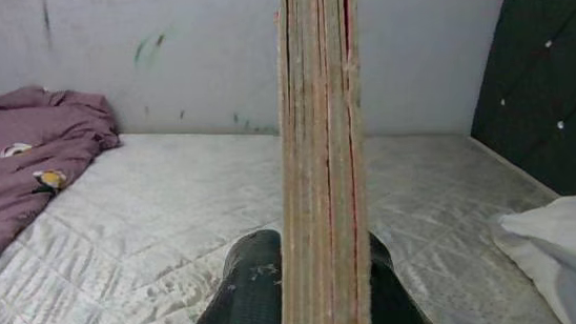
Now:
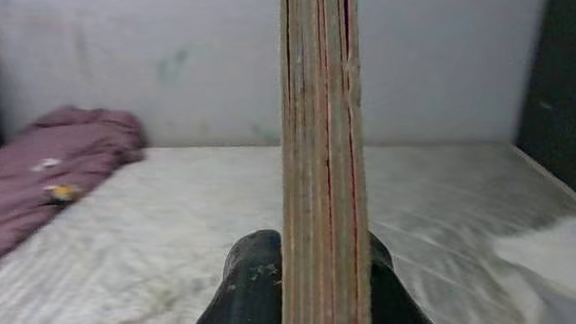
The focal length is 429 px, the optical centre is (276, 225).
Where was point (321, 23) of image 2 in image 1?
moved
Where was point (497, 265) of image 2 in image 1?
[503, 238]
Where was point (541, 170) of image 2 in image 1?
[501, 159]
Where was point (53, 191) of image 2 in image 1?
[41, 178]
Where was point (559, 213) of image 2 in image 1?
[527, 195]
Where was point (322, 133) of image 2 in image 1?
moved
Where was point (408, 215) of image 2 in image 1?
[404, 198]
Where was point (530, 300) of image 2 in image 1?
[544, 265]
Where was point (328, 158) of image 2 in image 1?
moved
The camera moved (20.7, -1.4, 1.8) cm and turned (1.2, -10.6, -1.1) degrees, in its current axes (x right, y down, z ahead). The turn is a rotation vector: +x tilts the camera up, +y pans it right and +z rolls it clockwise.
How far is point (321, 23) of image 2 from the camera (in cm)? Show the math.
In image 1: it moved, so can't triangulate
Estimated depth ≈ 6.7 cm
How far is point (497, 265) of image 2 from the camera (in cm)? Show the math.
In image 1: (503, 238)
Lens distortion: small
With the camera's turn undone = (503, 238) rotated by (-1.2, 10.6, 1.1) degrees = (617, 255)
Shift in x = 617 - 497 = 120 px
Pixels from centre = 617 - 276 = 341 px
Depth = (focal length · move right - pixels from centre · move ahead) / shift = (429 · 20.7 - 341 · 1.8) / 120 = (8880.3 - 613.8) / 120 = 8266.5 / 120 = 68.9 cm
